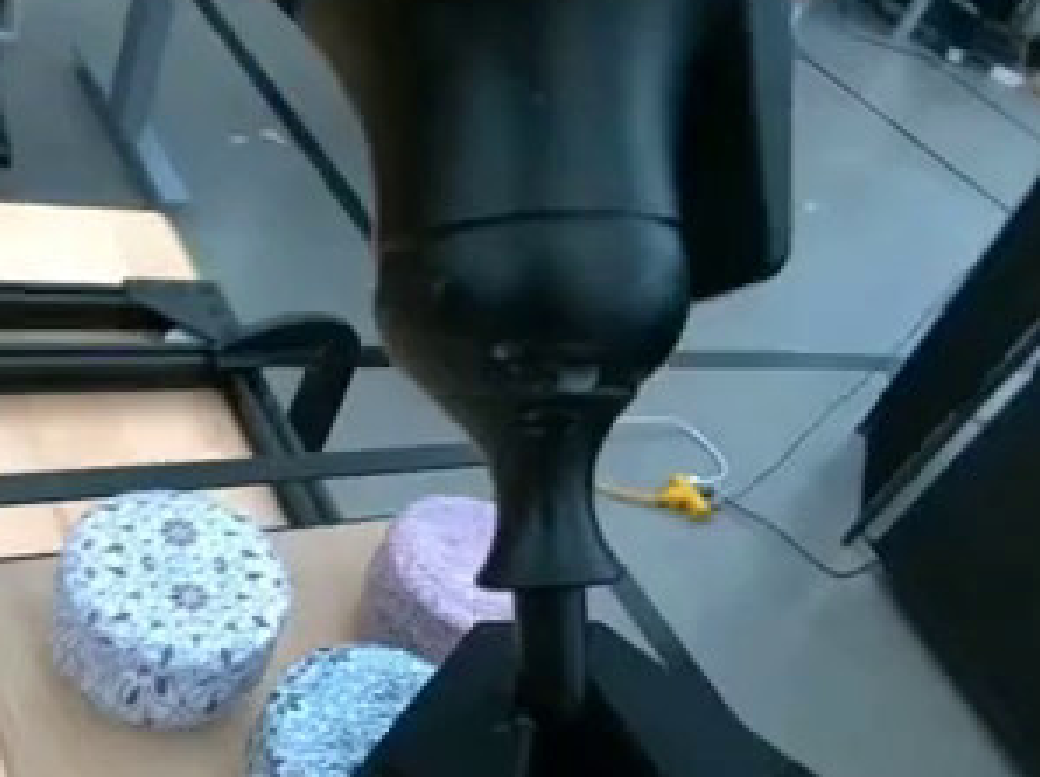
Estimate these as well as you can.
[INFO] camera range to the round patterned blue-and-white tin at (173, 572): 298 mm.
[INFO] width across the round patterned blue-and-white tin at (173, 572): 59 mm.
